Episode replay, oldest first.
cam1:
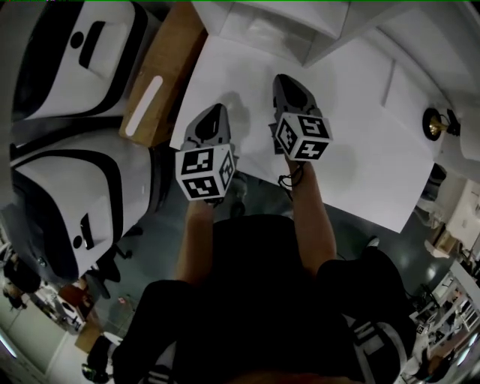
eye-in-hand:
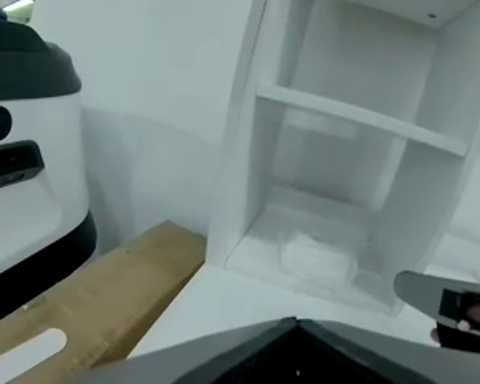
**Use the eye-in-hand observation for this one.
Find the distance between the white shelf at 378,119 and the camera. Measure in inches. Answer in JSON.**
{"answer_in": 9.0}

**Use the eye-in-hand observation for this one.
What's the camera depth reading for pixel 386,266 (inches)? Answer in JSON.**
{"answer_in": 13.7}

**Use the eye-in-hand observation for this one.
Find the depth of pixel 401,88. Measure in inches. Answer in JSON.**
{"answer_in": 15.5}

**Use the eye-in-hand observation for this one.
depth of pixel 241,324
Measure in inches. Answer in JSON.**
{"answer_in": 10.3}

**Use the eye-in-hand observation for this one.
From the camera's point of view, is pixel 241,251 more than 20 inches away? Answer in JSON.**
{"answer": false}

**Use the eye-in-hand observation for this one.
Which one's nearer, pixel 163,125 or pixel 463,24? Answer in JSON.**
{"answer": "pixel 463,24"}

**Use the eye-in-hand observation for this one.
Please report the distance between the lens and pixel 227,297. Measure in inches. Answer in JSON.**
{"answer_in": 11.9}

